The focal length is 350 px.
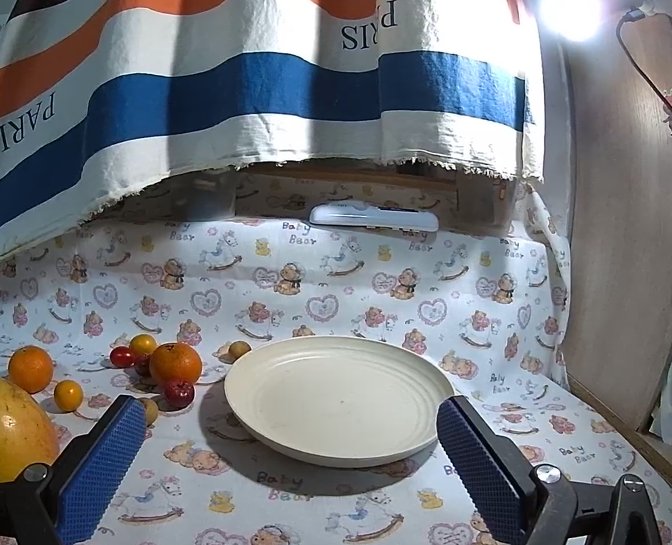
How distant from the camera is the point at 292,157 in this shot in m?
0.33

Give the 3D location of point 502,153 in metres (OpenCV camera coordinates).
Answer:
(0.174, -0.124, 0.321)

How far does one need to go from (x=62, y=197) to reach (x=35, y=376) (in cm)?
18.4

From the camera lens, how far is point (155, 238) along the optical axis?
0.35m

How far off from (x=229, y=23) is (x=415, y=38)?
182 millimetres

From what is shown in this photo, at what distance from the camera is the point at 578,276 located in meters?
0.38

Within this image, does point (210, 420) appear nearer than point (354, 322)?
Yes

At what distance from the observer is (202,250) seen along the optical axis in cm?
36.2

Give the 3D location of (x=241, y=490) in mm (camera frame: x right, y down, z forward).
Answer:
(-56, 137, 185)

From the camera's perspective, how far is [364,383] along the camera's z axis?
0.32 meters

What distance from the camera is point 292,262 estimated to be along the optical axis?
378 mm

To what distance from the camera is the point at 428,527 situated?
0.17 m

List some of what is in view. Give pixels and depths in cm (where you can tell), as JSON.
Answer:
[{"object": "yellow fruit", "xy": [0, 434]}, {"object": "bright lamp", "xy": [570, 12]}, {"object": "plate", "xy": [338, 399], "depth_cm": 29.4}]

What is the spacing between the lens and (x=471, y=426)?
0.09 m

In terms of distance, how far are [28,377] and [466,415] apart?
1.135ft

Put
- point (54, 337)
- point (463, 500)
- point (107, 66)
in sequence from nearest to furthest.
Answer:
point (463, 500) < point (107, 66) < point (54, 337)

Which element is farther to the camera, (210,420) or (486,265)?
(486,265)

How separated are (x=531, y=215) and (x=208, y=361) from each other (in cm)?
46.2
